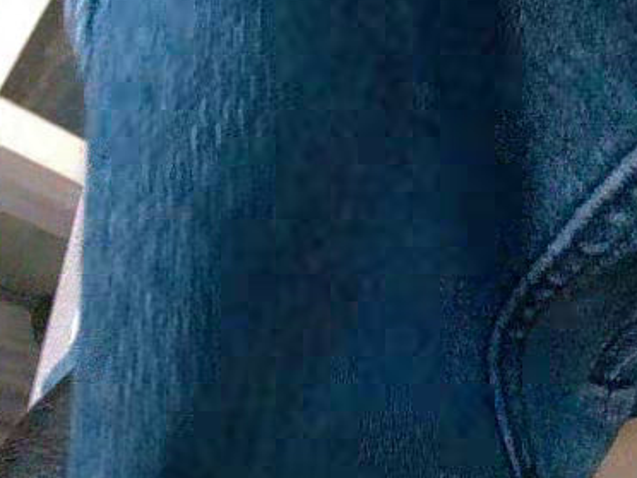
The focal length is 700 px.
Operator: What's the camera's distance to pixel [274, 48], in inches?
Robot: 2.4
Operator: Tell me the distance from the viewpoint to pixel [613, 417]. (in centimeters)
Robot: 13.1
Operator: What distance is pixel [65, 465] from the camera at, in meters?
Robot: 0.069
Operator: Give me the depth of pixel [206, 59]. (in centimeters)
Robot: 6.2
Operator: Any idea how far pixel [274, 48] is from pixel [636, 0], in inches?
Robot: 1.6
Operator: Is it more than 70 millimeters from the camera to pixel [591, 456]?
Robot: Yes.
